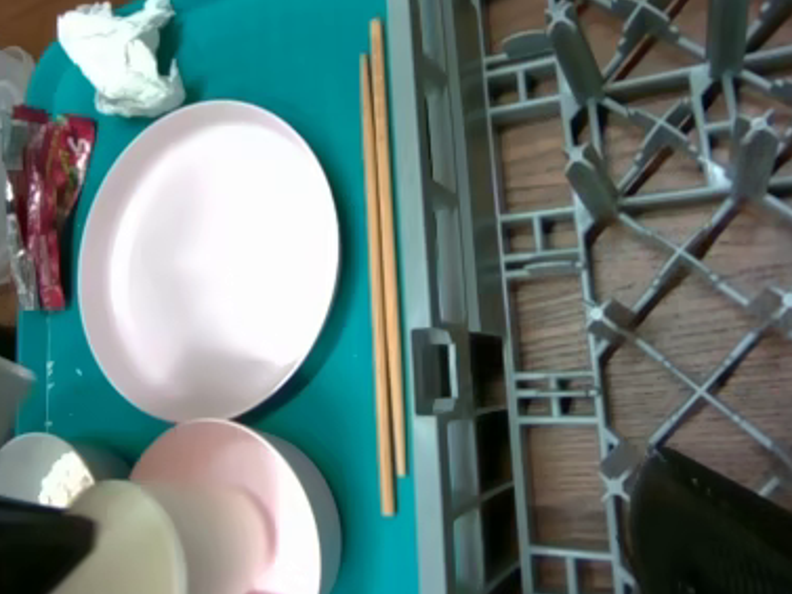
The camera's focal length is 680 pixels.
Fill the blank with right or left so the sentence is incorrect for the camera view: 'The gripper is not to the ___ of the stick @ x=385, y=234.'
left
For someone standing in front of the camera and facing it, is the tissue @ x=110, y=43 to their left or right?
right
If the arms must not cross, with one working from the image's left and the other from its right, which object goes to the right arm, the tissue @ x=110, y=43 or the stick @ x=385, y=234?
the stick
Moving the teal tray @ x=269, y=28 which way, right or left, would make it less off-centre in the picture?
right
